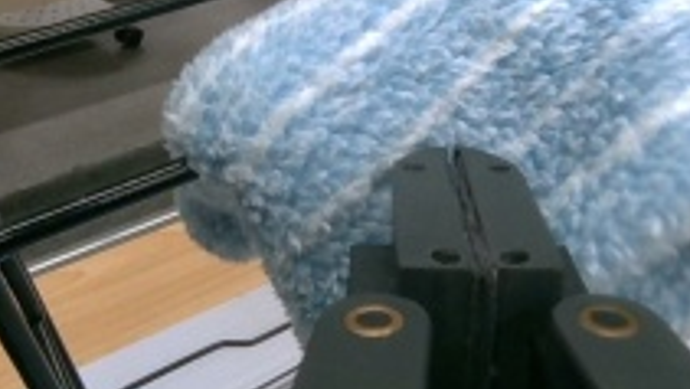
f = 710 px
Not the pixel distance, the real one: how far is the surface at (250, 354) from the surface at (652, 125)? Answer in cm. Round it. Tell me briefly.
About 32 cm apart.
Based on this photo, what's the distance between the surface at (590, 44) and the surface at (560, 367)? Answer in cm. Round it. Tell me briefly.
About 7 cm, straight-line.
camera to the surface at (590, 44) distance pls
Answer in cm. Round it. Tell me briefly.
Maybe 12 cm.
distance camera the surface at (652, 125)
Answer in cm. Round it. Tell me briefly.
About 11 cm.
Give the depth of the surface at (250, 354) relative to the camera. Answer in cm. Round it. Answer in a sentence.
It's 39 cm away.
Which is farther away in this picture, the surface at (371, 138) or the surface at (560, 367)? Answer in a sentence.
That's the surface at (371, 138).
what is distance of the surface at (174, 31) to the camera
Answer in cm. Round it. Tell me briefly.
Depth: 182 cm.
